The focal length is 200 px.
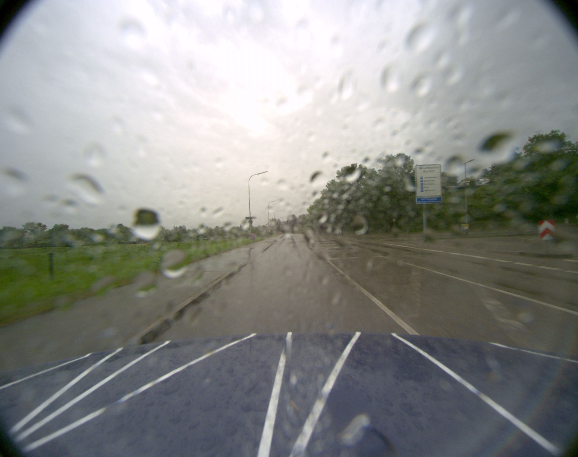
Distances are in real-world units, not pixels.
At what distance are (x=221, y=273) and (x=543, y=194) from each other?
43775mm

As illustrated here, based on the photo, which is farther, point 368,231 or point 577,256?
point 368,231

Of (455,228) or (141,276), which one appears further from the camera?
(455,228)

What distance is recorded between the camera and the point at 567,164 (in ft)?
90.9

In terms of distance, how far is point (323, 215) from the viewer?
63426 mm

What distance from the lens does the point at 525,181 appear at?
28.9m

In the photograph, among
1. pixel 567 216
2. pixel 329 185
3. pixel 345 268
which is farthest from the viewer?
pixel 329 185

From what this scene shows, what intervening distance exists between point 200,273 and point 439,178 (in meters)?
17.8

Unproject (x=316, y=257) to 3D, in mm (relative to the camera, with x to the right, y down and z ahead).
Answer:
(1570, 1558, 11875)

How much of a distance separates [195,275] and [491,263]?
37.4 ft

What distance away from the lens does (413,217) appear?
136 feet

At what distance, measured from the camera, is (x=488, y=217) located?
33828mm

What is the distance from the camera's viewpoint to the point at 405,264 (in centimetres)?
870

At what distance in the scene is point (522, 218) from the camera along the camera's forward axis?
3203cm

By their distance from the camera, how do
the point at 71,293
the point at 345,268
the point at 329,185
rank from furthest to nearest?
the point at 329,185 → the point at 345,268 → the point at 71,293

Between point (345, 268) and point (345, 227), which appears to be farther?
point (345, 227)

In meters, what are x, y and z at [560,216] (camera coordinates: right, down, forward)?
(40.81, -2.18, 30.62)

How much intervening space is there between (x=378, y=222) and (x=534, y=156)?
25.0 m

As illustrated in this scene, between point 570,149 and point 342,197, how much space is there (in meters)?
37.0

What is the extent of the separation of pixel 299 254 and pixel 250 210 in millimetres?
13711

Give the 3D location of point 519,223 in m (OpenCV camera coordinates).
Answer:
(36.86, -1.22, 32.58)

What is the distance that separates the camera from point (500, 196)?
34.5 meters

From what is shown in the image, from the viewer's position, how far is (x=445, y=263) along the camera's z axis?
8.37 meters
